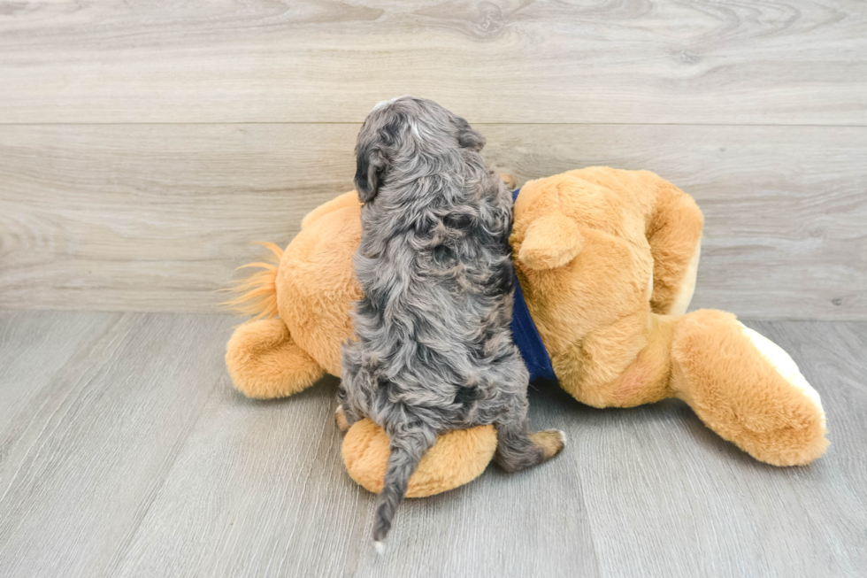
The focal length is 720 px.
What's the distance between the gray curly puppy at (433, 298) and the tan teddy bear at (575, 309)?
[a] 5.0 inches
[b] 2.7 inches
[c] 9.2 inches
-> [a]
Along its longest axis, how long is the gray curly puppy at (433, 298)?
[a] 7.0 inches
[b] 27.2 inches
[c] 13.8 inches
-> [c]
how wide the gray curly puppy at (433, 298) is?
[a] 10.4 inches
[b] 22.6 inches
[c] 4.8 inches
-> [c]
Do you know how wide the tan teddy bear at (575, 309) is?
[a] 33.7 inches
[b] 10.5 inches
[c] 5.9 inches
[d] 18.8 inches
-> [b]
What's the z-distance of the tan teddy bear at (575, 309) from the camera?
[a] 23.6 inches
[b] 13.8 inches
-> [a]
